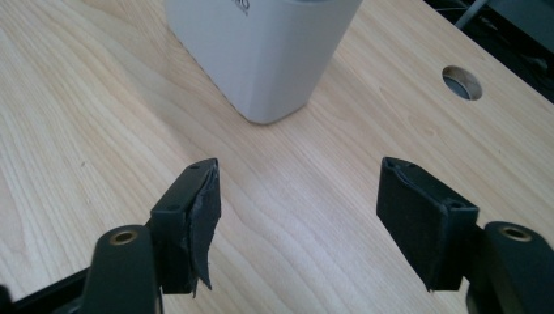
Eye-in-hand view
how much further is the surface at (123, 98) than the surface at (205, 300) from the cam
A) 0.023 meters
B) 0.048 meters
B) 0.048 meters

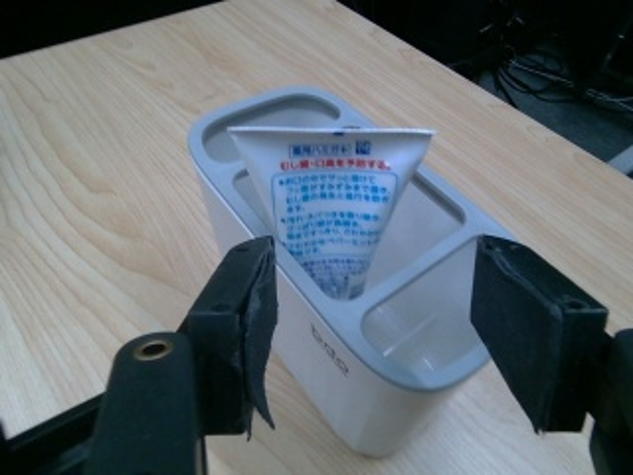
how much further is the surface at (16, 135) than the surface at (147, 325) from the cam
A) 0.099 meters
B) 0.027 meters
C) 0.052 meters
A) 0.099 meters

